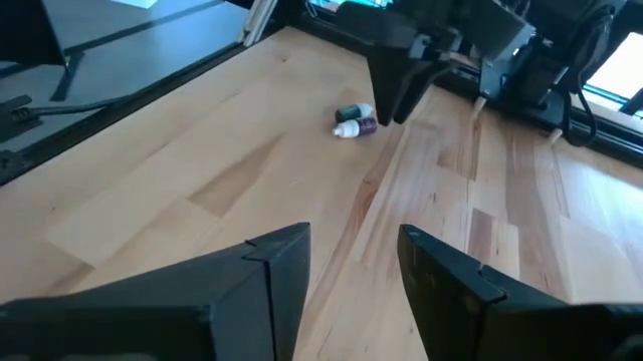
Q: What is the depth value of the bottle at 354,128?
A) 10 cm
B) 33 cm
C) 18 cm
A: B)
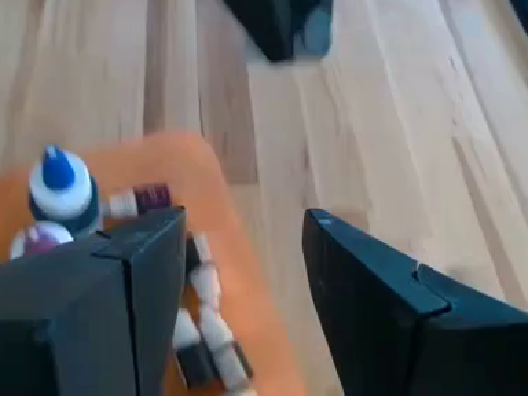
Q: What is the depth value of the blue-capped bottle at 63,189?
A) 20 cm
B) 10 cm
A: A)
